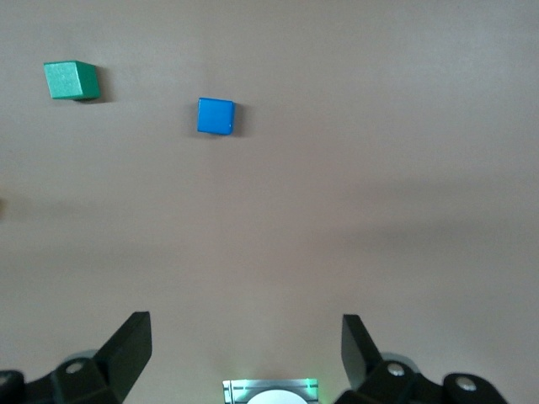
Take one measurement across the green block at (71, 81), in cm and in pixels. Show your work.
Real size: about 5.6 cm
Opposite edges: (70, 60), (73, 100)
Size in the image = sqrt((73 - 70)^2 + (100 - 60)^2) = 40 px
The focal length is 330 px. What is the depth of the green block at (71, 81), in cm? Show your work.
Depth = focal length * real size / size in the image = 330 * 5.6 / 40 = 46.2 cm
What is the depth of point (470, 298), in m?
0.580
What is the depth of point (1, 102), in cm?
52.2
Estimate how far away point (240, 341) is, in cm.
61.1
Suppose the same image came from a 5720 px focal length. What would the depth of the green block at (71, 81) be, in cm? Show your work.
Depth = focal length * real size / size in the image = 5720 * 5.6 / 40 = 800.8 cm
